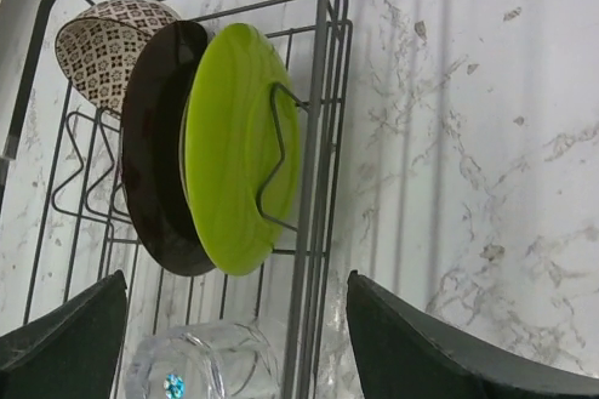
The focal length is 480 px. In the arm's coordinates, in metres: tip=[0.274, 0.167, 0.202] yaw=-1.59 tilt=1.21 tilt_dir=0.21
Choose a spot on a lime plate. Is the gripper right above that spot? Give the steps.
Lime plate: at (233, 152)
Going straight down, the gripper lands at: (392, 321)
Offset right in the picture ≈ -0.040 m
Offset up in the picture ≈ 0.078 m
Picture right, in the arm's axes = (cos(yaw), sin(yaw)) = (cos(-1.59), sin(-1.59)) = (-0.019, -1.000)
Picture up, in the arm's axes = (-sin(yaw), cos(yaw)) = (1.000, -0.019)
Move = offset right × picture right + offset up × picture up = -0.040 × (-0.019, -1.000) + 0.078 × (1.000, -0.019) = (0.079, 0.039) m
Target = tip + move = (0.274, 0.167) + (0.079, 0.039) = (0.353, 0.206) m
Distance to move = √(0.079² + 0.039²) = 0.088 m
Lined up (within 0.02 m)? 0.088 ≥ 0.02, so no
